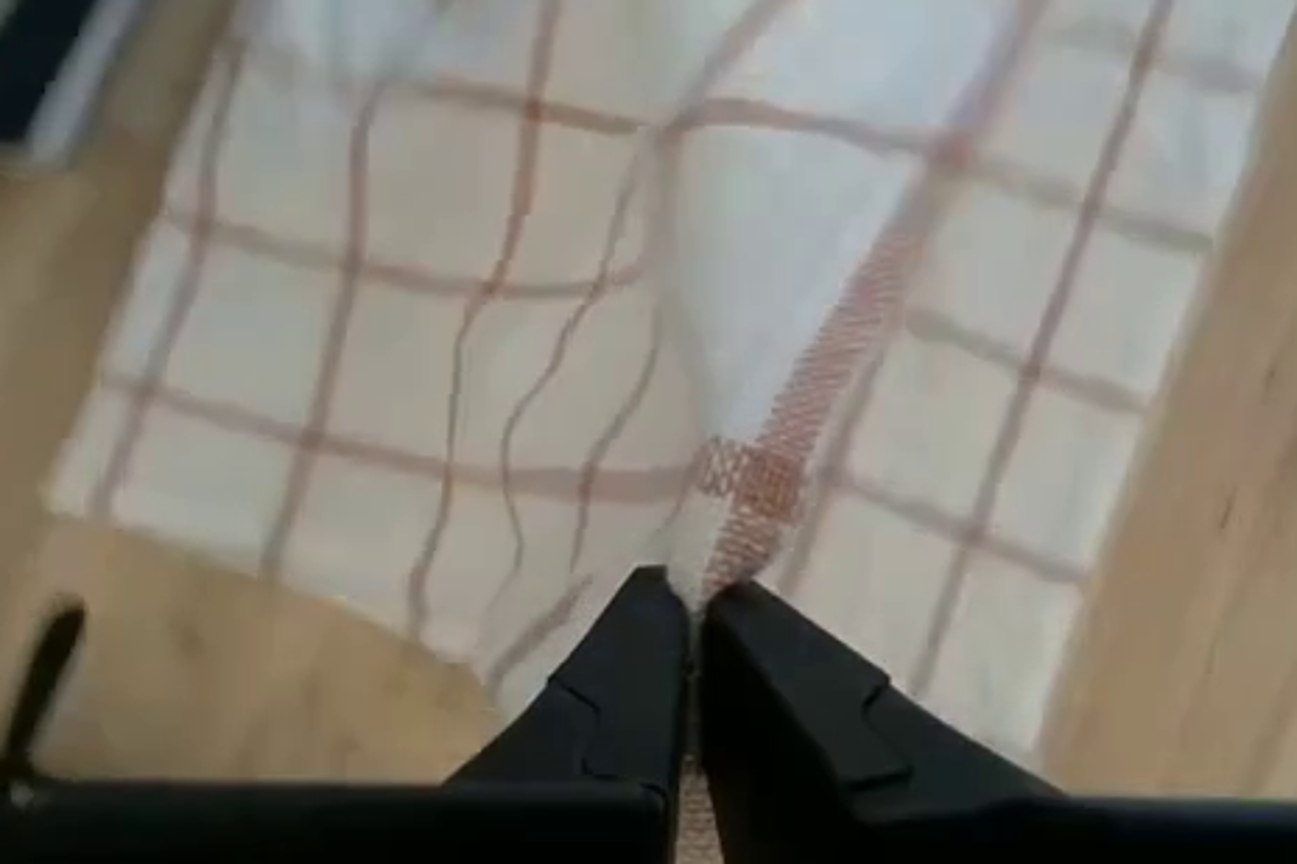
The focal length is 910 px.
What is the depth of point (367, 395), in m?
0.32
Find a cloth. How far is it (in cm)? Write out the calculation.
Pixel: (599, 127)
Endpoints: (209, 71), (1147, 414)
Apparent size = √((1147 − 209)² + (414 − 71)²) = 999 px
Actual size ≈ 36.7 cm
Depth = focal length × actual size ÷ apparent size = 910 × 36.7 ÷ 999 = 33.4 cm
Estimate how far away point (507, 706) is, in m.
0.31
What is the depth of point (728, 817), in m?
0.09
